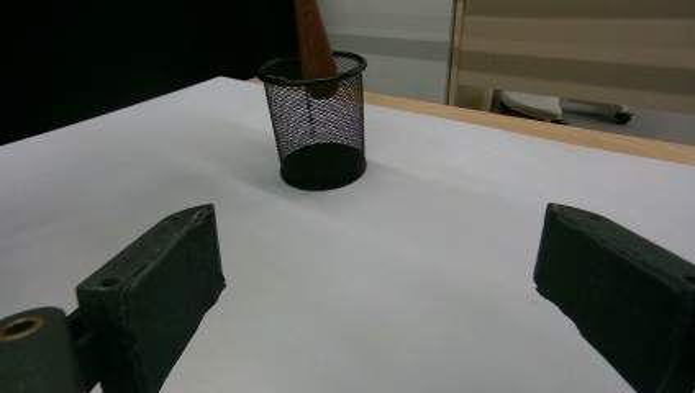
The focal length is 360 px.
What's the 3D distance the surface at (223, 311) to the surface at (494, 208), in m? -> 0.205m
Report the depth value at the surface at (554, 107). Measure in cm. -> 173.6cm
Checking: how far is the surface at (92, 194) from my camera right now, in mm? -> 333mm
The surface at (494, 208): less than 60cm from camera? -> yep
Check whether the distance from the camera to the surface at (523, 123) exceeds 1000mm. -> nope
